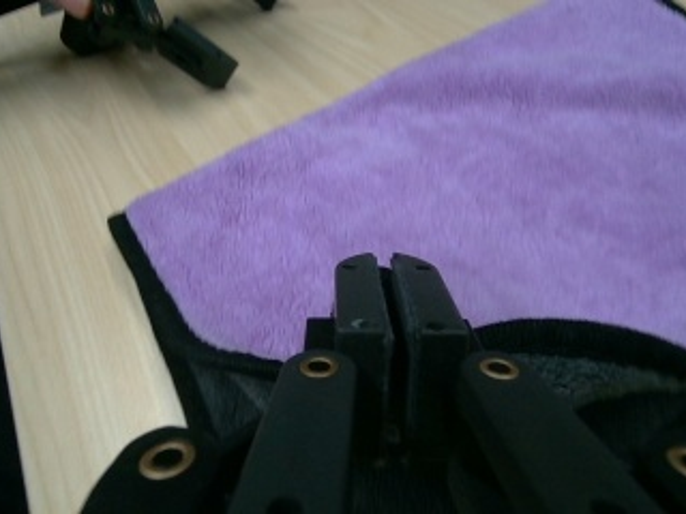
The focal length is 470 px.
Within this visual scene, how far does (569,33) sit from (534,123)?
0.226 ft

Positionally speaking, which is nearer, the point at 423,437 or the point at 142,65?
the point at 423,437

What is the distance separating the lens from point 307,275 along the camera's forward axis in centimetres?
17.4

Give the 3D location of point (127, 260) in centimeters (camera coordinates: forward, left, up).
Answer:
(19.0, 8.9, -0.1)

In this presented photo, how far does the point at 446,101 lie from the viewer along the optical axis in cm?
21.9

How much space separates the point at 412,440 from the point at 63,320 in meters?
0.17

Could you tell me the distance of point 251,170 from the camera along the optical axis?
0.21m

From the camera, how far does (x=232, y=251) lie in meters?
0.19

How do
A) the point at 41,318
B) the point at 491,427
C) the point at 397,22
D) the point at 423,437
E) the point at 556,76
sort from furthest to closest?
the point at 397,22 > the point at 556,76 > the point at 41,318 > the point at 423,437 > the point at 491,427

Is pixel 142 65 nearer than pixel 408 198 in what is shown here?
No

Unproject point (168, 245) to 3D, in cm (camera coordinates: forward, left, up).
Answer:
(19.2, 7.2, 0.5)

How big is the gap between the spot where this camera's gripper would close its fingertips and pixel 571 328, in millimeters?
58

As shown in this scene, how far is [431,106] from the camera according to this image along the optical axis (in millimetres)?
220

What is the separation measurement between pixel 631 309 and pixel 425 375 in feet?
0.36

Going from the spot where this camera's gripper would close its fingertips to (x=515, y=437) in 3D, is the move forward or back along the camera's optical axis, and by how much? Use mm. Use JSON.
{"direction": "back", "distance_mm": 55}

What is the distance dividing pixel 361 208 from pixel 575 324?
95mm

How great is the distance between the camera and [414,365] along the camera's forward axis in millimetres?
79

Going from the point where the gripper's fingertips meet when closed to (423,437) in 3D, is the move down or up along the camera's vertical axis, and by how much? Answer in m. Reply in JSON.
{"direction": "down", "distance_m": 0.025}

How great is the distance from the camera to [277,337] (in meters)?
0.16

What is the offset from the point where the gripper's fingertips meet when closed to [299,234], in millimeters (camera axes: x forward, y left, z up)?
(76, 25, 16)

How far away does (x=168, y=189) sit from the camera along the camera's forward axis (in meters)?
0.21

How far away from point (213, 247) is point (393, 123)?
0.10m

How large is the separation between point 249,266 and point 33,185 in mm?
149

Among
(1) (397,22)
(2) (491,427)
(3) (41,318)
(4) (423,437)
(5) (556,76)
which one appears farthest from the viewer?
(1) (397,22)

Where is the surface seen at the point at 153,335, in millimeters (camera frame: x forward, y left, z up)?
(177, 73, -30)

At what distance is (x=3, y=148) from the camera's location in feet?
0.88

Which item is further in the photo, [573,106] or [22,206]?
[22,206]
